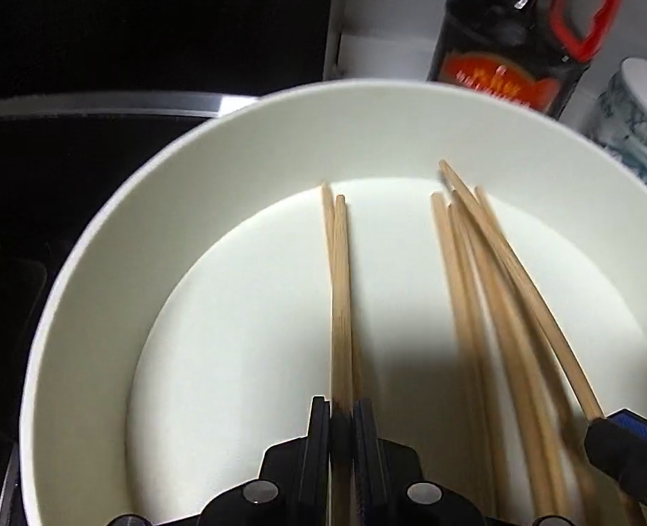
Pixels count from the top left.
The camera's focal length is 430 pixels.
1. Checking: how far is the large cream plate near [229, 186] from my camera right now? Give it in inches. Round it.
Approximately 7in.
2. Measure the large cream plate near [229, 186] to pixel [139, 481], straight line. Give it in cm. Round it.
It's about 13cm.
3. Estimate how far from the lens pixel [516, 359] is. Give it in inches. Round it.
7in.
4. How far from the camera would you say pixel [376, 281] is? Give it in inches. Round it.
Around 8in.
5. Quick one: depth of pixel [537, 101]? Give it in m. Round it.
Around 0.22m.
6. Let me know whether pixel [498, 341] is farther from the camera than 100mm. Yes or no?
yes
